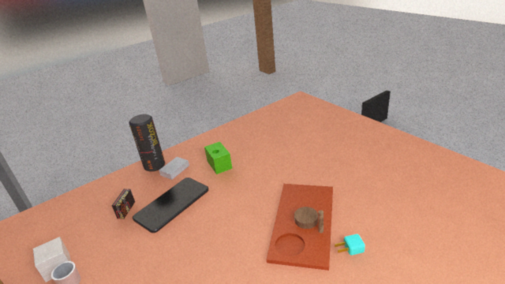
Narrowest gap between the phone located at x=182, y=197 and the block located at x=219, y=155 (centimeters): 4.7
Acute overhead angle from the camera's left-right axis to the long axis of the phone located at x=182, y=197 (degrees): 51
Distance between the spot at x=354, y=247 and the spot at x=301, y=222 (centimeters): 10.1
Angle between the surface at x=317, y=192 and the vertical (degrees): 90
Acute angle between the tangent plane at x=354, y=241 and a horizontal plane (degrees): 0
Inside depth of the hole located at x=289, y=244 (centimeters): 0.7
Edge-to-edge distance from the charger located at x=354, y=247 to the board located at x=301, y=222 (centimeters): 0.7
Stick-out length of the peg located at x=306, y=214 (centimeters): 1.3
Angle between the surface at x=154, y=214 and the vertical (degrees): 90
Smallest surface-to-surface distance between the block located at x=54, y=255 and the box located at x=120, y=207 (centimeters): 10.4
